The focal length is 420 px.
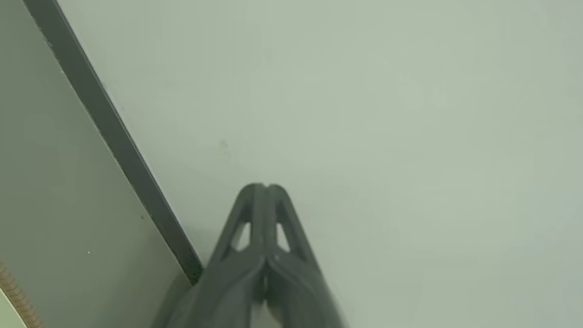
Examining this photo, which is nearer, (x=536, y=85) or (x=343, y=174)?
(x=536, y=85)

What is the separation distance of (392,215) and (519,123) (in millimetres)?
237

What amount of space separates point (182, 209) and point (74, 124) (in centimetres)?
24.1

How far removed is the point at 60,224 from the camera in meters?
0.598

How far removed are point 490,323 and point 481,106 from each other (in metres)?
0.477

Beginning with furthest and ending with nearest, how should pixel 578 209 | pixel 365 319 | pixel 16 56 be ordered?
pixel 365 319, pixel 578 209, pixel 16 56

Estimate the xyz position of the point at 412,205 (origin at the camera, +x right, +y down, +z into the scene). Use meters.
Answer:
(0.201, 0.070, 0.713)

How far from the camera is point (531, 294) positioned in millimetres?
783

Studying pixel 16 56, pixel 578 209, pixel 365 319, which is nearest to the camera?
pixel 16 56

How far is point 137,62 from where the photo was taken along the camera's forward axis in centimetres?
63.0

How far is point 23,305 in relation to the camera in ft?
1.188

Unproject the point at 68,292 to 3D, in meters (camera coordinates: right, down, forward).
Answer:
(-0.330, 0.192, 0.588)

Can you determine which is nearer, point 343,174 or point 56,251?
point 56,251

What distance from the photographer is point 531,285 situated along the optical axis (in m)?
0.769

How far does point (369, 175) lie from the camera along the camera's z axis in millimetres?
691

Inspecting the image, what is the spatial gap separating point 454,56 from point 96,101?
54.7cm

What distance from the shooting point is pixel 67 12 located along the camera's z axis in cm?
59.9

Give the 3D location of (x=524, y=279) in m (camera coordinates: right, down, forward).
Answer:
(0.418, 0.207, 0.766)

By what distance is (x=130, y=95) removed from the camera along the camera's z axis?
0.662 m

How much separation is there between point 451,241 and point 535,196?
148 mm

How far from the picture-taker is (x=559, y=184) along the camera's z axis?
656 millimetres

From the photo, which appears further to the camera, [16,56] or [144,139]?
[144,139]

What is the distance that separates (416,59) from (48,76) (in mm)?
546
